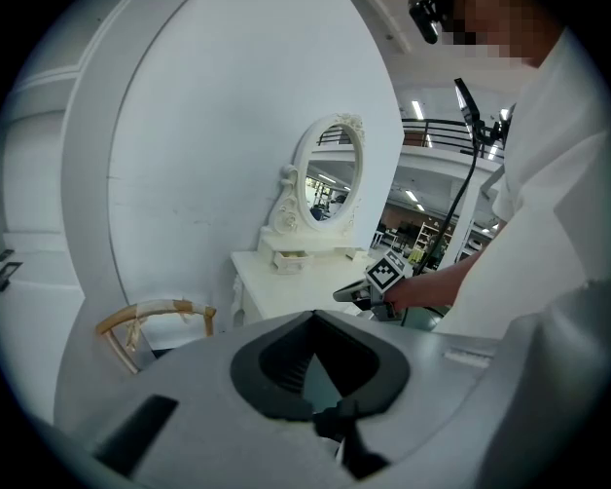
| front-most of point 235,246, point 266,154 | Point 266,154. |
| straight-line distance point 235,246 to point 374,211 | 136.9 cm. |
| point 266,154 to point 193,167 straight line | 30.8 cm. |
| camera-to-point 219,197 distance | 54.6 cm. |
